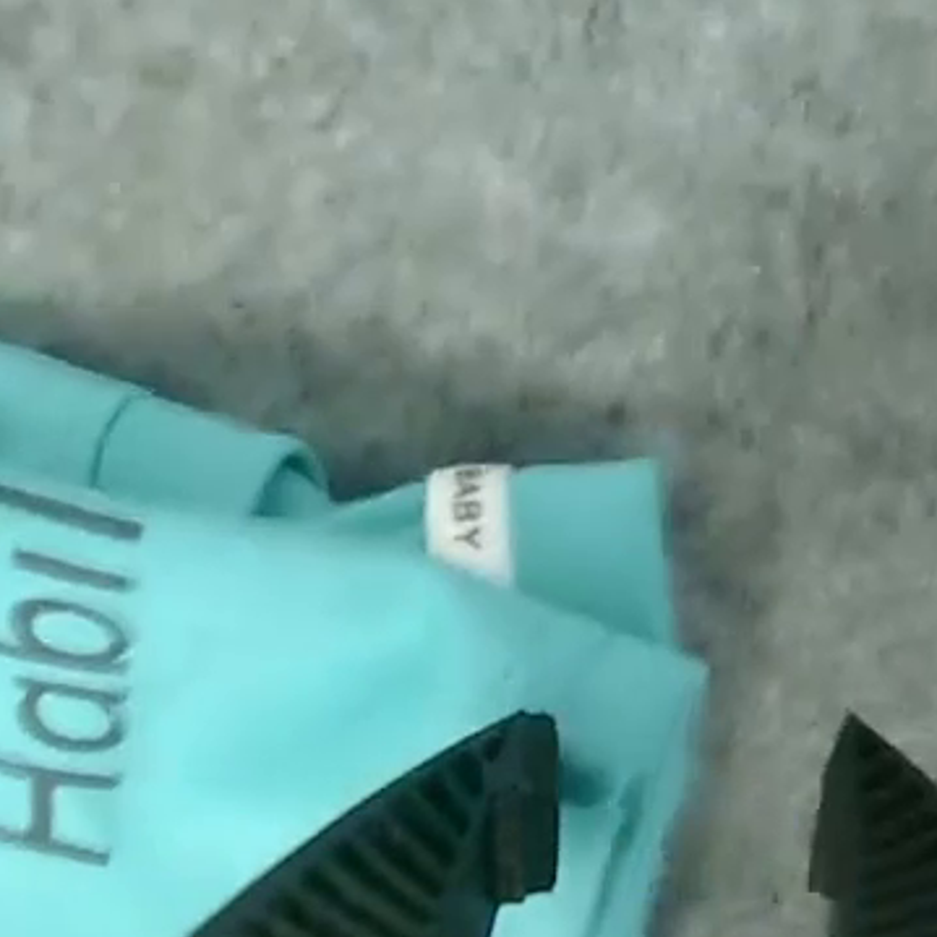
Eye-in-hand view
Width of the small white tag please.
0.010 metres
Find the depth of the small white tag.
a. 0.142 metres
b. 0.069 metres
a. 0.142 metres
